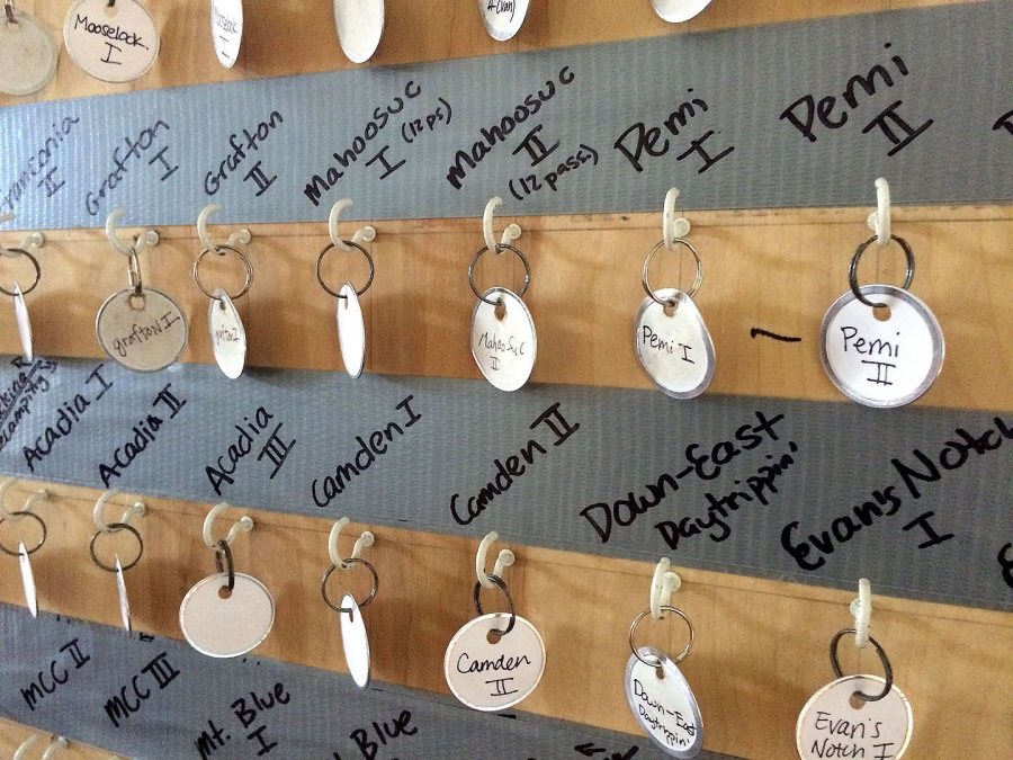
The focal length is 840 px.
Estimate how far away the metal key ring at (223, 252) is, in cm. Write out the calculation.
Endpoints: (192, 272), (253, 272)
Physical span ~ 2.2 cm
Span in pixels = 253 - 192 = 61 px
Distance = focal length * physical span / span in pixels = 840 * 2.2 / 61 = 30.3 cm
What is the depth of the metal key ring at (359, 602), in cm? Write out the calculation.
Endpoints: (320, 584), (379, 584)
Physical span ~ 2.0 cm
Span in pixels = 379 - 320 = 59 px
Distance = focal length * physical span / span in pixels = 840 * 2.0 / 59 = 28.5 cm
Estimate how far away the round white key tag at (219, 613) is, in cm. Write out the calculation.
Endpoints: (178, 615), (275, 615)
Physical span ~ 3.4 cm
Span in pixels = 275 - 178 = 97 px
Distance = focal length * physical span / span in pixels = 840 * 3.4 / 97 = 29.4 cm
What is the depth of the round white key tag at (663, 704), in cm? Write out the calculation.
Endpoints: (638, 648), (693, 757)
Physical span ~ 3.5 cm
Span in pixels = sqrt((693 - 638)**2 + (757 - 648)**2) = 122 px
Distance = focal length * physical span / span in pixels = 840 * 3.5 / 122 = 24.1 cm
